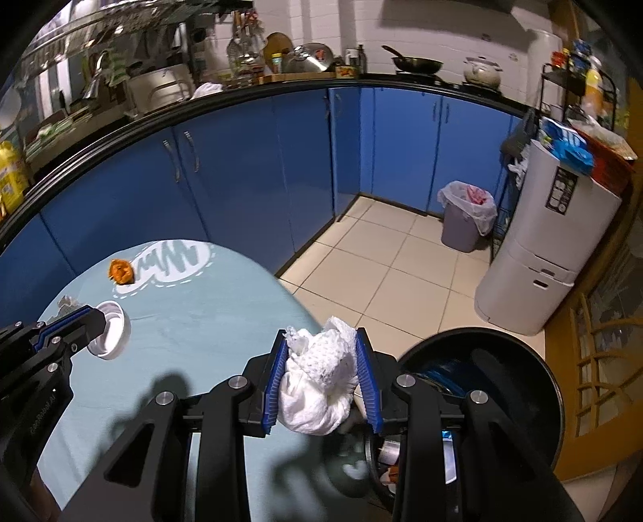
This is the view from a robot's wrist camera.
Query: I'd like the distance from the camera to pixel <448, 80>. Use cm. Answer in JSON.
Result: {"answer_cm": 108}
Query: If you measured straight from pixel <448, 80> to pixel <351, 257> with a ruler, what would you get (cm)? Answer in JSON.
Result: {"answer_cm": 137}
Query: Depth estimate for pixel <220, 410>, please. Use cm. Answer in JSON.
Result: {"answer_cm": 6}
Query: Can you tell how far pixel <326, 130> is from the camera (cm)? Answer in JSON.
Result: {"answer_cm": 100}
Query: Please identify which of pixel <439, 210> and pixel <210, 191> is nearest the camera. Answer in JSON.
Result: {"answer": "pixel <210, 191>"}
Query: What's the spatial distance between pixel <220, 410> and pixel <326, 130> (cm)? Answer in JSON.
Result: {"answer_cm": 116}
